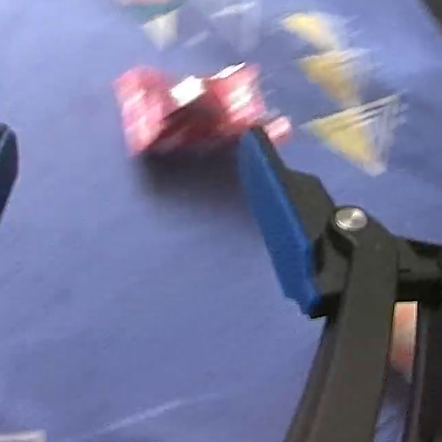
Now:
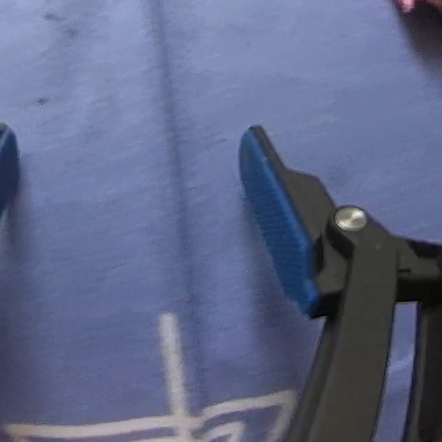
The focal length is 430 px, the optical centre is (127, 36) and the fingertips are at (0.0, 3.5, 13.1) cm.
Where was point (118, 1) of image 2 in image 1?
out of view
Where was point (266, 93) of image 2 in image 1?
[6, 238]
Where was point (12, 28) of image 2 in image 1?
out of view
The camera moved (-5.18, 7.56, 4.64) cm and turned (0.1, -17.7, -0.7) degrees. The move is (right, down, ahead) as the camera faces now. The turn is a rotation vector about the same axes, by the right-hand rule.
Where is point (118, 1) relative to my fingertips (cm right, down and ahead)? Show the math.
Match in image 1: out of view, so can't triangulate
Depth ≈ 16.3 cm
Right of the camera = (x − centre x) × depth ÷ focal length = (118 − 127) × 16.3 ÷ 430 = -0.3 cm
Down from the camera = (y − centre y) × depth ÷ focal length = (1 − 36) × 16.3 ÷ 430 = -1.3 cm
Offset = (right, down, depth) − fingertips = (-0.3, -1.3, 16.3) − (0.0, 3.5, 13.1) = (-0.3, -4.8, 3.2) cm
Between the fingers? no
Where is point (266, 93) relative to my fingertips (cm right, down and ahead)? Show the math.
Match in image 1: (6, 238)
Lens distortion: too large to triangulate
Depth ≈ 14.4 cm
Right of the camera ≈ 4.9 cm
Down from the camera ≈ 2.0 cm
Offset = (right, down, depth) − fingertips = (4.9, 2.0, 14.4) − (0.0, 3.5, 13.1) = (4.9, -1.5, 1.3) cm
Between the fingers? no
